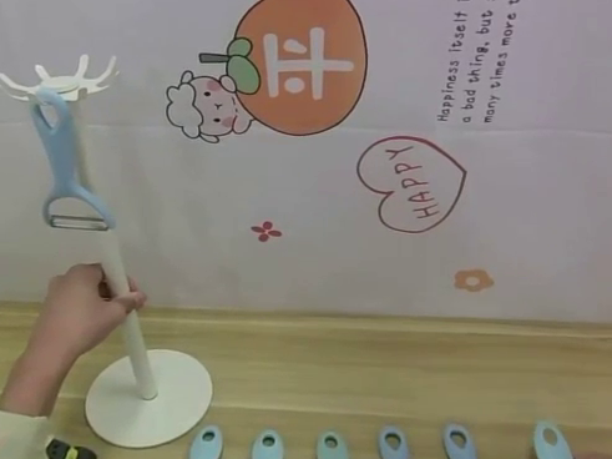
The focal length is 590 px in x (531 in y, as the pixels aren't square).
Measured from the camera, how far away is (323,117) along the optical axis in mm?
584

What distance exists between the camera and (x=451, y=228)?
0.681m

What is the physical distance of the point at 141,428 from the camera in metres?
0.628

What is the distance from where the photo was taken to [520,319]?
31.05 inches

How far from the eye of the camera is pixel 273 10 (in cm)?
50.8

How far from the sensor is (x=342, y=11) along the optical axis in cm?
50.9

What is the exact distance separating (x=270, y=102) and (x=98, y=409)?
0.414 metres

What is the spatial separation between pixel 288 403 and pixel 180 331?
0.183 meters

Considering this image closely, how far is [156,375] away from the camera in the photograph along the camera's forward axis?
692 millimetres

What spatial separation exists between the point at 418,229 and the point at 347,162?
12.9cm

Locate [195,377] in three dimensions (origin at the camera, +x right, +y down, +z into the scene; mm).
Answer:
(-128, 188, 684)

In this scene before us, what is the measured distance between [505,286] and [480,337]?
77 millimetres

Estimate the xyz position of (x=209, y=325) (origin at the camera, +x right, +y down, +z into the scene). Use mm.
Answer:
(-124, 136, 759)

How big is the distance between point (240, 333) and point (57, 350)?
324 mm

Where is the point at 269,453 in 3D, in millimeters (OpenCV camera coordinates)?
(-37, 245, 595)

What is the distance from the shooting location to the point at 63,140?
1.372 feet

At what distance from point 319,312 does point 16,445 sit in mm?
440

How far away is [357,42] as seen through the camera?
20.87 inches
